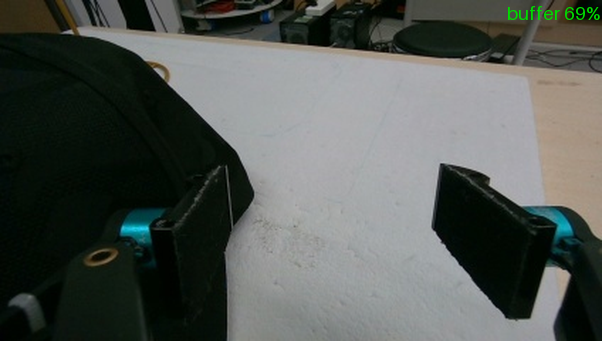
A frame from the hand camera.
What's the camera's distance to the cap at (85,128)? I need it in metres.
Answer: Approximately 0.125 meters.
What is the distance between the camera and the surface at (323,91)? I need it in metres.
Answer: That's 0.350 meters.
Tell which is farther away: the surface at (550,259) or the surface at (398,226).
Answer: The surface at (398,226) is the more distant one.
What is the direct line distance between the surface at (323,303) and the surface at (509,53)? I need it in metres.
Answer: Around 1.777 meters, point to point.
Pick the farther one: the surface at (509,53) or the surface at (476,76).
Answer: The farther one is the surface at (509,53).
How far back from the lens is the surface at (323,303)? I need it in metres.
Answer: It's about 0.166 meters away.
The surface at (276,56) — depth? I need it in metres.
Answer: Somewhere near 0.443 meters.
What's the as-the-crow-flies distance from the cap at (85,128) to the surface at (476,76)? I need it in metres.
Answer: Just about 0.377 meters.
